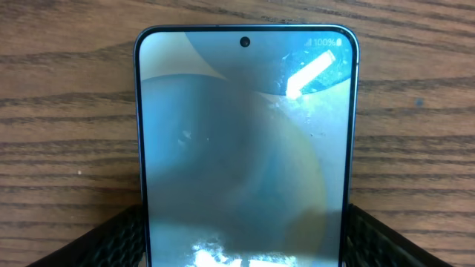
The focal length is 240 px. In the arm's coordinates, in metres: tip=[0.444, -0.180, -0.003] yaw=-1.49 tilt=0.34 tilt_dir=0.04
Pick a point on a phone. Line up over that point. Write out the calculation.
Phone: at (246, 86)
Where the gripper would land: (235, 219)
Offset right in the image ≈ 0.003 m
Offset up in the image ≈ 0.052 m
Image right, in the arm's axes = (cos(yaw), sin(yaw)) = (cos(-1.49), sin(-1.49)) = (0.081, -0.997)
Image up, in the arm's axes = (-sin(yaw), cos(yaw)) = (0.997, 0.081)
Move = offset right × image right + offset up × image up = 0.003 × (0.081, -0.997) + 0.052 × (0.997, 0.081) = (0.052, 0.001) m
Target = tip + move = (0.444, -0.180) + (0.052, 0.001) = (0.496, -0.179) m
Distance to move = √(0.052² + 0.001²) = 0.052 m
Lined up to begin with (within 0.02 m)? 0.052 ≥ 0.02, so no
